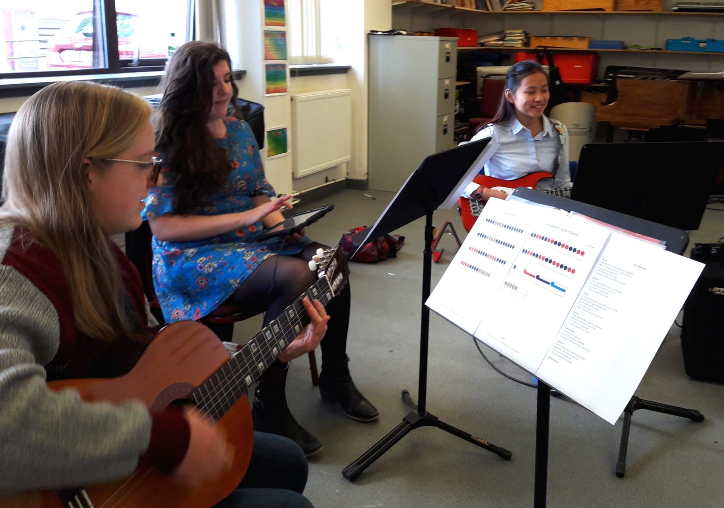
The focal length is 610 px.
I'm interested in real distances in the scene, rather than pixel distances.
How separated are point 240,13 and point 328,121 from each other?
1167mm

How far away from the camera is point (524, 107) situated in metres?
2.60

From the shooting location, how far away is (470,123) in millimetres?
5602

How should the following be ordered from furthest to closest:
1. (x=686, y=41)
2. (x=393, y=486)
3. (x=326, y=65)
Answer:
(x=686, y=41)
(x=326, y=65)
(x=393, y=486)

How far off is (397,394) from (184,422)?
54.8 inches

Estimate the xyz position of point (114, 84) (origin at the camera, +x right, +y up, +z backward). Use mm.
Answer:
(-1213, 830, -2996)

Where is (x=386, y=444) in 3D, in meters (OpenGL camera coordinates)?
(0.07, -0.56, -1.82)

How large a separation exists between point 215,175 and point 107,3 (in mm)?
1812

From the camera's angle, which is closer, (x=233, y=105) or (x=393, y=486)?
(x=393, y=486)

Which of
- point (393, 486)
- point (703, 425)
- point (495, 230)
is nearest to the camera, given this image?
point (495, 230)

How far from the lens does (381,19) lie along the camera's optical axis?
5094 mm

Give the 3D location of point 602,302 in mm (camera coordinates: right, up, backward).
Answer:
(427, -87, -1089)

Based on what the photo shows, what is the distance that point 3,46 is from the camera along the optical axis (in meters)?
2.66

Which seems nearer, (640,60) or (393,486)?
(393,486)

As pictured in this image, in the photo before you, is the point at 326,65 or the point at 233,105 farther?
the point at 326,65

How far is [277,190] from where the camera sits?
4.18 m

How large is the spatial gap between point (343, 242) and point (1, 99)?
153cm

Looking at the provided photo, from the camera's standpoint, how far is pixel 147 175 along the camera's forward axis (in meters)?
1.05

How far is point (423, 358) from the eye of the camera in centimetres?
186

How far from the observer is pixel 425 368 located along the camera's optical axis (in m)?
1.89

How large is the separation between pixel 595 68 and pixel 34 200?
257 inches

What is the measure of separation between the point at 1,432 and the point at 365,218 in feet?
12.3

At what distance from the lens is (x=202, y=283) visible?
185 centimetres
